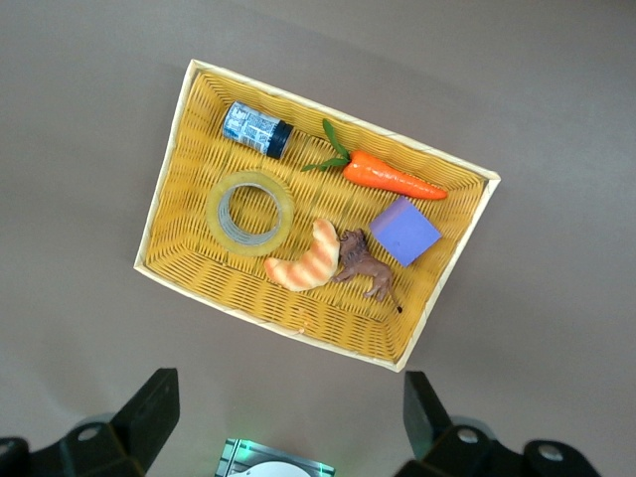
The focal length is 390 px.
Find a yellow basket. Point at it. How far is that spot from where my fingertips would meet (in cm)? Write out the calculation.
Where the fingertips would meet: at (295, 380), depth ~ 16.4 cm
Yellow basket: at (330, 317), depth ~ 54.8 cm
Ahead = object depth - fingertip depth = 54.8 - 16.4 = 38.4 cm
Right of the fingertips ~ 2.5 cm
Down from the fingertips ~ 5.0 cm
Straight-line distance = sqrt(ahead**2 + right**2 + down**2) = sqrt(38.4**2 + 2.5**2 + 5.0**2) = 38.8 cm
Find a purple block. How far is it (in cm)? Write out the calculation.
Pixel: (404, 233)
Edges: (384, 211), (422, 251)
Size in pixels = sqrt((422 - 384)**2 + (251 - 211)**2) = 55 px
Real size ~ 7.2 cm
Depth = focal length * real size / size in pixels = 390 * 7.2 / 55 = 51.1 cm
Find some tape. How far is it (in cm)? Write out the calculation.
Pixel: (241, 242)
Edges: (207, 213), (292, 213)
Size in pixels = 292 - 207 = 85 px
Real size ~ 10.9 cm
Depth = focal length * real size / size in pixels = 390 * 10.9 / 85 = 50.0 cm
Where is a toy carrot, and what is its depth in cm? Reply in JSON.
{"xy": [365, 169], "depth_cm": 48.3}
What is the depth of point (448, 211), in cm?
50.7
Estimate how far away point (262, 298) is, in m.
0.538
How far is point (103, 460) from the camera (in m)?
0.094
